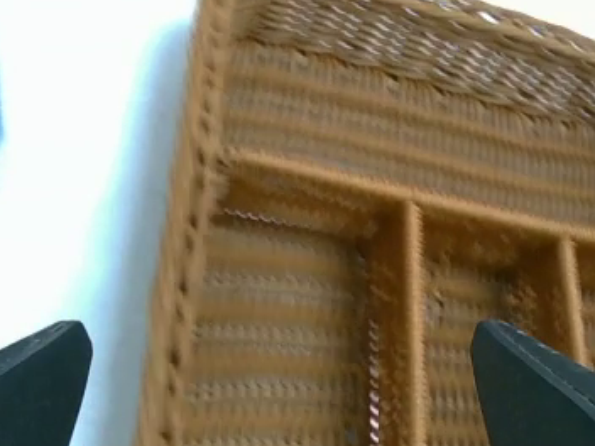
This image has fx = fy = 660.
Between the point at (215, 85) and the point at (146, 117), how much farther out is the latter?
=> 0.052 m
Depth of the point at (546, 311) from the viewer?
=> 0.322 m
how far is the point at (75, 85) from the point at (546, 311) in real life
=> 0.260 m
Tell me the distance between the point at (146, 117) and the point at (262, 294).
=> 0.111 m
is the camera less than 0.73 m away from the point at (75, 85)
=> yes
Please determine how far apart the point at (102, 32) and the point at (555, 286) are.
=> 0.265 m
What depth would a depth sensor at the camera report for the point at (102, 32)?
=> 0.353 m
